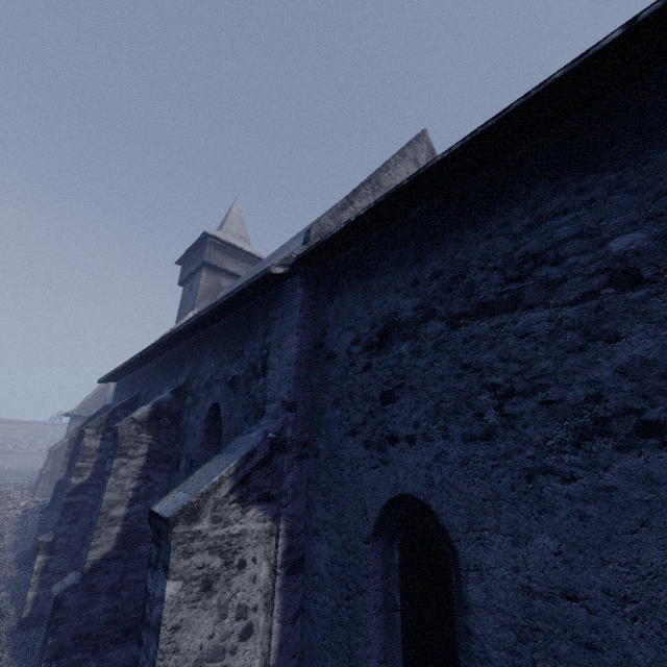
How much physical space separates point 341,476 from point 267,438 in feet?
3.35

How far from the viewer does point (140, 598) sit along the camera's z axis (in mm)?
6316

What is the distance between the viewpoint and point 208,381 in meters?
6.67

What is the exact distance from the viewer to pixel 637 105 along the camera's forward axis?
2527 millimetres

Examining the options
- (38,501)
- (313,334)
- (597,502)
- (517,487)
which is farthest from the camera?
(38,501)

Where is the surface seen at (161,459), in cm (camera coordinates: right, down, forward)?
(-367, 267, 710)

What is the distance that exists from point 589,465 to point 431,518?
1.49 metres

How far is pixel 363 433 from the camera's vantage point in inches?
149

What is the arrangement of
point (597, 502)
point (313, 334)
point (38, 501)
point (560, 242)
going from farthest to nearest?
point (38, 501) → point (313, 334) → point (560, 242) → point (597, 502)

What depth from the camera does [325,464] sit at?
4133mm

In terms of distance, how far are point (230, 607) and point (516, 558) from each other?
2.86m

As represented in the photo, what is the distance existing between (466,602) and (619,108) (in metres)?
4.04

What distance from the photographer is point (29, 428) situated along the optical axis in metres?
68.2

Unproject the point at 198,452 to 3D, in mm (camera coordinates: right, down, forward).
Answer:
(-2544, 2249, 6285)

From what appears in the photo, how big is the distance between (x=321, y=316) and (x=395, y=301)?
4.52 feet

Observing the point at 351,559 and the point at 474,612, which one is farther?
the point at 351,559

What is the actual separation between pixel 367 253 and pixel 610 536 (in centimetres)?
359

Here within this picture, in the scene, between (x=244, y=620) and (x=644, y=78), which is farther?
(x=244, y=620)

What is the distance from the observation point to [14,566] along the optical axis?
11.8 m

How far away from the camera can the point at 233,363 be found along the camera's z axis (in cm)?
600

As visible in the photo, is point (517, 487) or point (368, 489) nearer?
point (517, 487)

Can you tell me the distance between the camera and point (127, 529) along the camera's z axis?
6.43 m

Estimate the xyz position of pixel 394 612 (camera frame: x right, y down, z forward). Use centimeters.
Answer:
(59, 270, 323)
